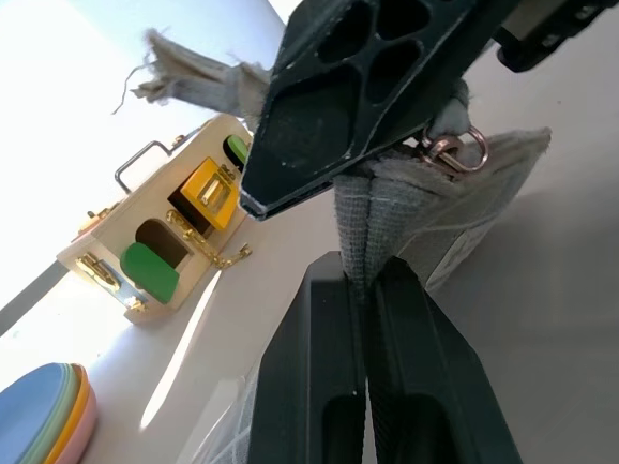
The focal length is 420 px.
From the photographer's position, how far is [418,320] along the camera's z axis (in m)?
0.067

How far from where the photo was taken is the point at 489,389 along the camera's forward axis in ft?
0.199

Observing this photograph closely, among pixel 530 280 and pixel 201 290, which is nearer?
pixel 530 280

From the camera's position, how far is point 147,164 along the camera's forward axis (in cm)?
57.2

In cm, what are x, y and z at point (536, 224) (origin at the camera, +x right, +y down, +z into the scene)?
(12.3, -0.4, 22.7)

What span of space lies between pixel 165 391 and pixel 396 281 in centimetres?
34.2

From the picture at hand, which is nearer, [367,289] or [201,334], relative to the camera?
[367,289]

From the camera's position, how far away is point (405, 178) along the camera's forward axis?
7.1 centimetres

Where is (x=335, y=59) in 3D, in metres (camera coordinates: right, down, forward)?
(0.004, -0.028, 0.068)

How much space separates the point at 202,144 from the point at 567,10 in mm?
537

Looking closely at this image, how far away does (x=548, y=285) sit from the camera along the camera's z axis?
19.4cm

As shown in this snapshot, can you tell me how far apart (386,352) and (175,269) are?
1.585ft

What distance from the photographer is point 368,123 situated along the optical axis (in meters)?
0.066

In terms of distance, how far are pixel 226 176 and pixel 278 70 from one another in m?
0.537

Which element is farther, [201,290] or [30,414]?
[201,290]

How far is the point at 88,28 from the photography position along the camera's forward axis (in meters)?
0.869

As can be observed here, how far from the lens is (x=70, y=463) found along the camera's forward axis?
1.117ft
